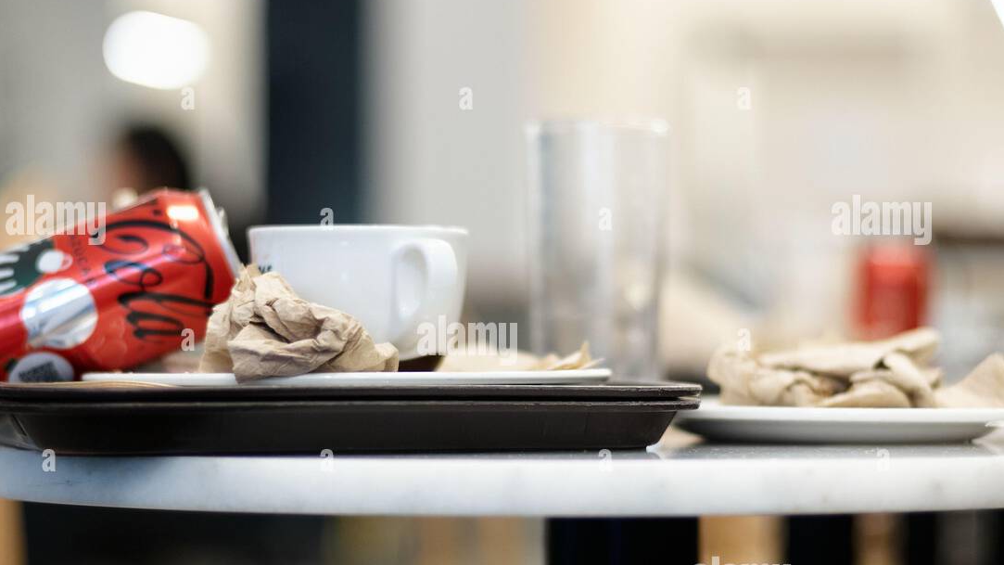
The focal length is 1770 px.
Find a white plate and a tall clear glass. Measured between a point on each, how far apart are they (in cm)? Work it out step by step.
White plate: pixel (354, 377), depth: about 64.3 cm
Tall clear glass: pixel (599, 238), depth: about 89.9 cm
Offset in the image plane: about 12.9 cm
Depth offset = 89.9 - 64.3 = 25.6 cm
Total distance = sqrt(offset in the image plane^2 + depth offset^2) = sqrt(12.9^2 + 25.6^2) = 28.7 cm
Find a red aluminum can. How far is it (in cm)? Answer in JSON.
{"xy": [94, 292], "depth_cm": 72.1}
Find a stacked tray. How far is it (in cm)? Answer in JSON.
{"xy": [306, 416], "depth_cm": 63.6}
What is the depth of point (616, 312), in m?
0.89
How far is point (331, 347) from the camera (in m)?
0.66
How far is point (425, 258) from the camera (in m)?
0.71
